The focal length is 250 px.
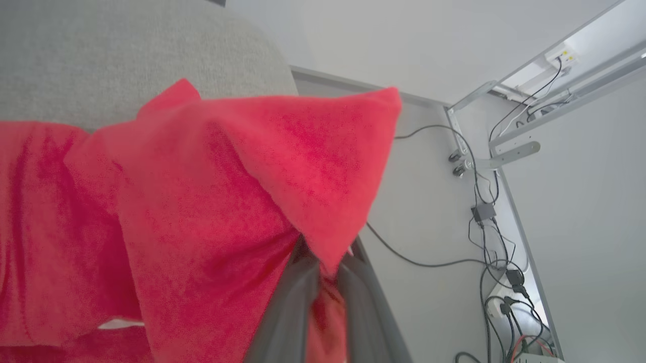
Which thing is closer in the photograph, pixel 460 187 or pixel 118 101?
pixel 118 101

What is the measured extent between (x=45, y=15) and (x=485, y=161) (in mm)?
1060

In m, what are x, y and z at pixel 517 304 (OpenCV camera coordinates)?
(0.628, 0.398, 0.793)

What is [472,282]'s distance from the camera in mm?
755

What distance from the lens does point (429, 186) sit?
81.1 cm

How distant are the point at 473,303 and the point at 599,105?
62.8 cm

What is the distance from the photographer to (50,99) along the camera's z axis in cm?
18.7

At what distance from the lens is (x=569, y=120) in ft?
2.214

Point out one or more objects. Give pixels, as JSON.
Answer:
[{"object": "garment", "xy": [226, 191]}]

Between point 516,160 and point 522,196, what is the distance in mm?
119

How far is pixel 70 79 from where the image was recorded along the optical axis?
7.91 inches

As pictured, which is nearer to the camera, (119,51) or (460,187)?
(119,51)

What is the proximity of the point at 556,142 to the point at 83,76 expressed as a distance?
101.1 centimetres

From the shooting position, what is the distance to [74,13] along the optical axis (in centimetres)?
22.6

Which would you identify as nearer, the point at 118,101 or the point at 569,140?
the point at 118,101

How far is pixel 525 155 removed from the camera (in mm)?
763

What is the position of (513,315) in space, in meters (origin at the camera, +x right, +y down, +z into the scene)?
(0.593, 0.420, 0.764)

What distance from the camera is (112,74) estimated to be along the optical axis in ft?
0.723
